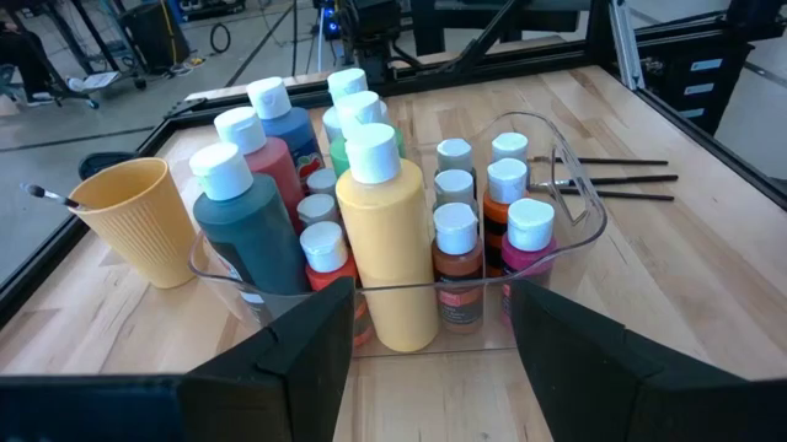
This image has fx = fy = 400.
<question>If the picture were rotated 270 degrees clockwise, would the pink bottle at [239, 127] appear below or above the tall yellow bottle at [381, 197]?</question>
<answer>below</answer>
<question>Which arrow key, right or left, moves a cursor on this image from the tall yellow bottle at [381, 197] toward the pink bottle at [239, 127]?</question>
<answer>left</answer>
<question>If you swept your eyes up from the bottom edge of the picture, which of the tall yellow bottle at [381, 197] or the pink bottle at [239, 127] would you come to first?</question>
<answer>the tall yellow bottle</answer>
